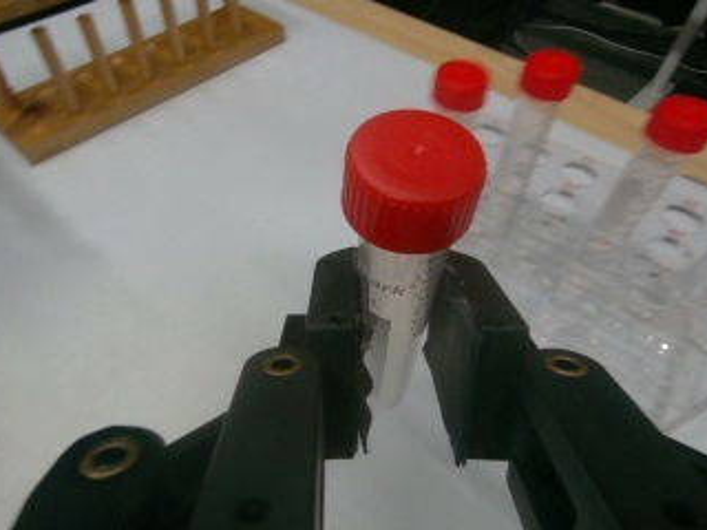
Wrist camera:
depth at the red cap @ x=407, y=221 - 6 centimetres.
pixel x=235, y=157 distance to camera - 34 centimetres.
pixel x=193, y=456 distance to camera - 6 centimetres.
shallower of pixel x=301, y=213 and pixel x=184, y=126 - Pixel x=301, y=213.
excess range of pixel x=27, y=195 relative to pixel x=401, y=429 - 9 centimetres.
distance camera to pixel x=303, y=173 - 33 centimetres.
